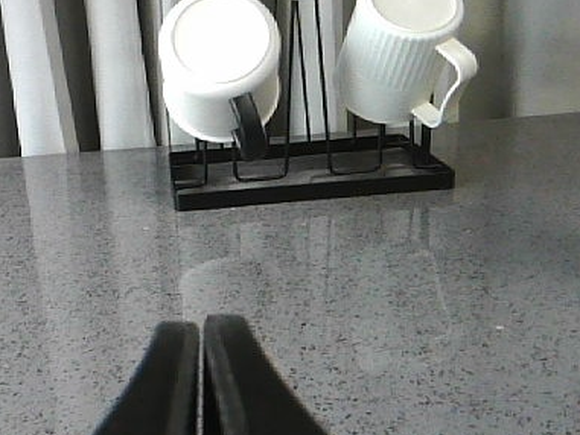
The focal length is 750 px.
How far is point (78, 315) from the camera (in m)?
0.427
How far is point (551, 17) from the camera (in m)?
0.773
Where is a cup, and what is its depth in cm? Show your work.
Location: (407, 15)
Endpoints: (349, 29), (476, 71)
Size in the image = sqrt((476 - 349)^2 + (71 - 29)^2) = 134 px
Actual size: about 9.5 cm
Depth = focal length * actual size / size in the image = 750 * 9.5 / 134 = 53.2 cm
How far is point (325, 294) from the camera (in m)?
0.434
